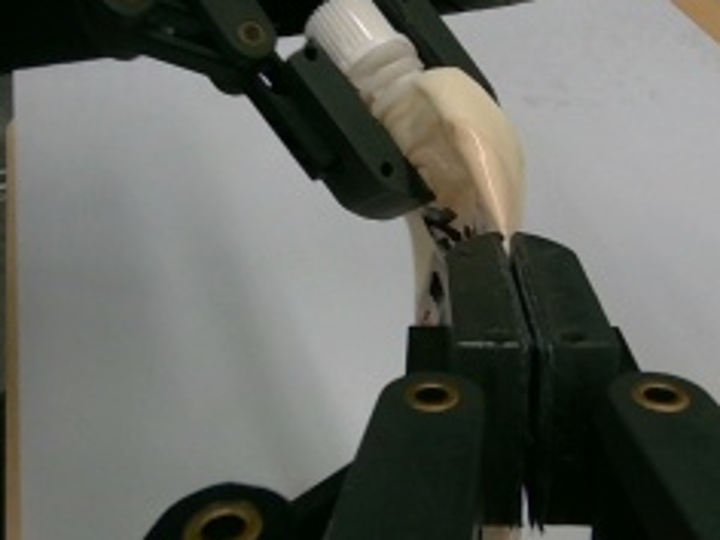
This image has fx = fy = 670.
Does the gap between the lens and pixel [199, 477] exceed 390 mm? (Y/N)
N
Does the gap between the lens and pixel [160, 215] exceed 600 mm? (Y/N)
N
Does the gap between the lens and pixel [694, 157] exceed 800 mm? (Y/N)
N
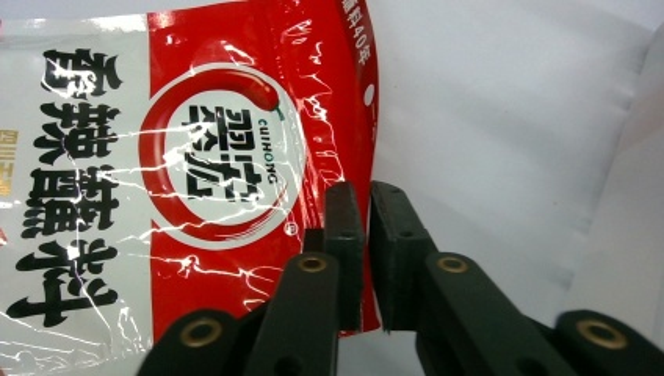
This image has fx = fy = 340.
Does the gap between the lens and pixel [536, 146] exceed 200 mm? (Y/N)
N
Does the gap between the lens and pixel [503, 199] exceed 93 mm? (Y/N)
Y
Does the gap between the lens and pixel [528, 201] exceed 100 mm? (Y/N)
Y
